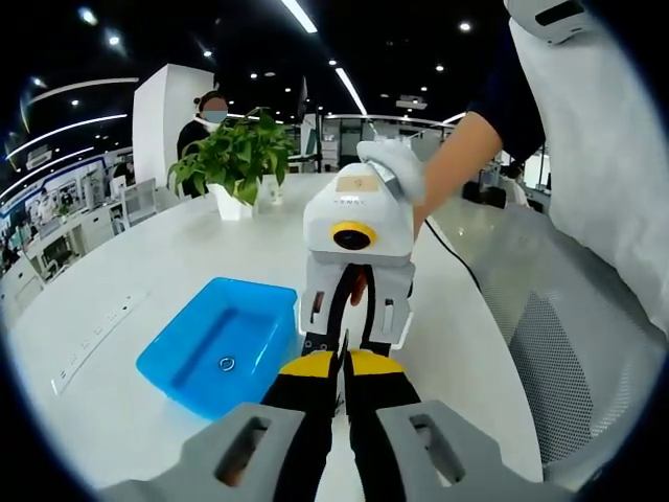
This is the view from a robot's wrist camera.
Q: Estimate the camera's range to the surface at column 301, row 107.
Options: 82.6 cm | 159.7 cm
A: 159.7 cm
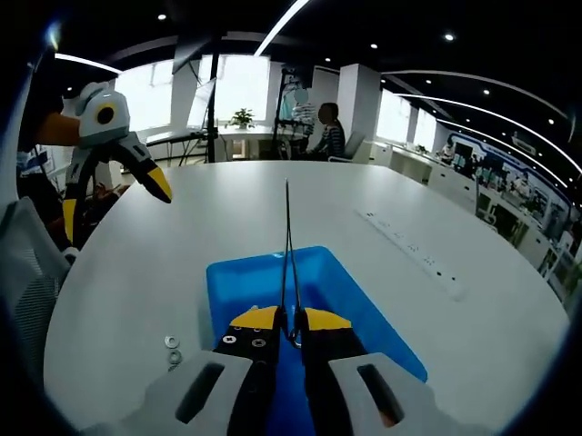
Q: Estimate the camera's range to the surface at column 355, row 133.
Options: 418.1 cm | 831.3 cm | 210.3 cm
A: 210.3 cm
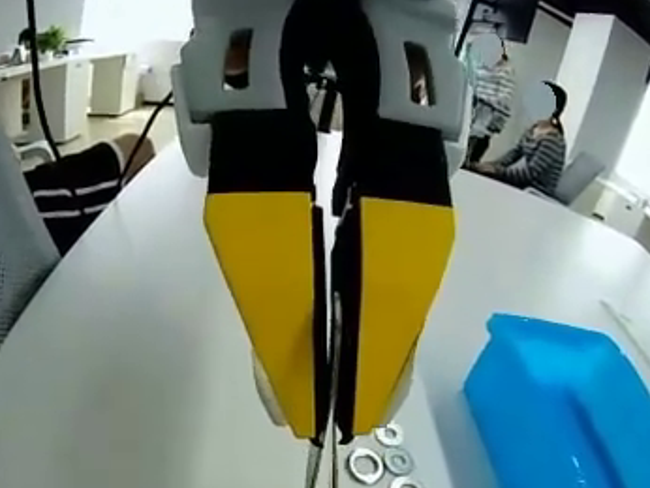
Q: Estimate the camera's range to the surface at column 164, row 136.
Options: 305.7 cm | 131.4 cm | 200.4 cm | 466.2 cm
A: 305.7 cm
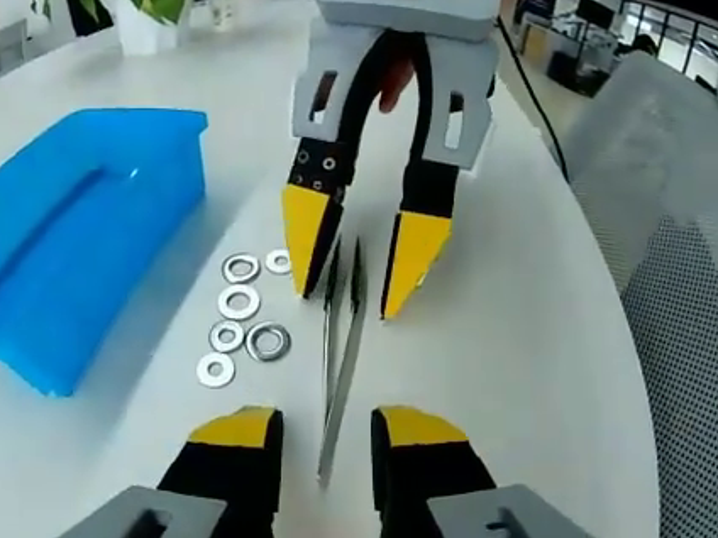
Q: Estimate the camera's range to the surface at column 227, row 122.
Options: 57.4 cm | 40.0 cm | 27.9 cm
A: 27.9 cm
